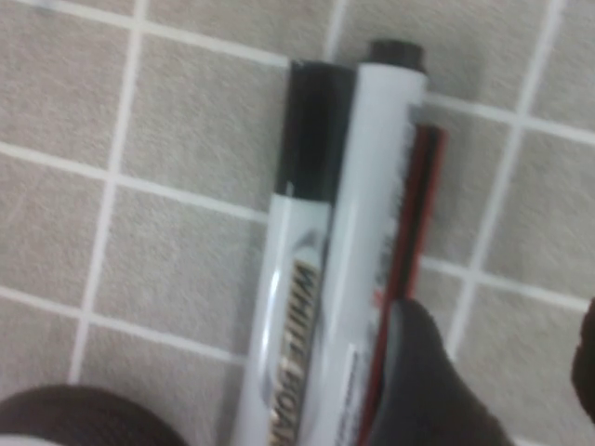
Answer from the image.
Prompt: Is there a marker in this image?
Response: yes

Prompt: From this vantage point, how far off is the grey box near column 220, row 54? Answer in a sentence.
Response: The camera can't see the grey box from here.

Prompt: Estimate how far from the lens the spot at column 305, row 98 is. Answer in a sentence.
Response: That's 141 mm.

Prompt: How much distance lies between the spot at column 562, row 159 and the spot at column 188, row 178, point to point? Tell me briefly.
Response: Somewhere around 102 mm.

